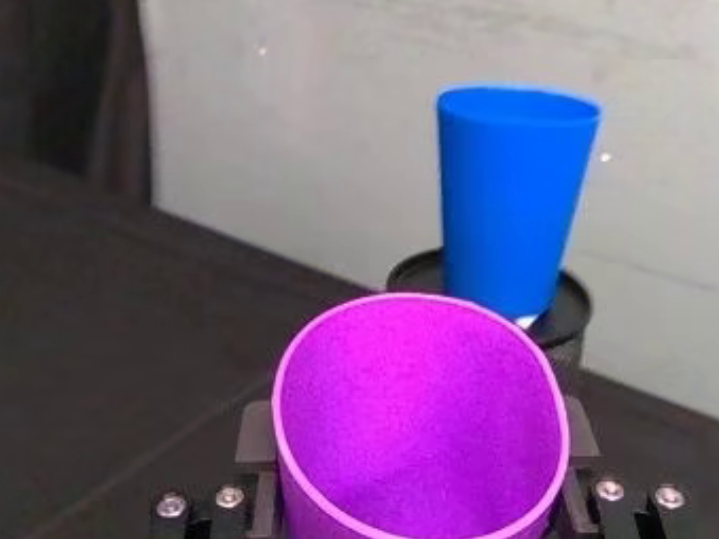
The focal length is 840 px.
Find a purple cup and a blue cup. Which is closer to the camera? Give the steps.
Purple cup: at (421, 421), depth ≈ 17.1 cm
Blue cup: at (514, 145), depth ≈ 29.8 cm
Depths: 17.1 < 29.8
Closer: purple cup
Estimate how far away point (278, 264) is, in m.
0.585
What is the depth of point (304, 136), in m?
0.940
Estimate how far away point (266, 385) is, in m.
0.445
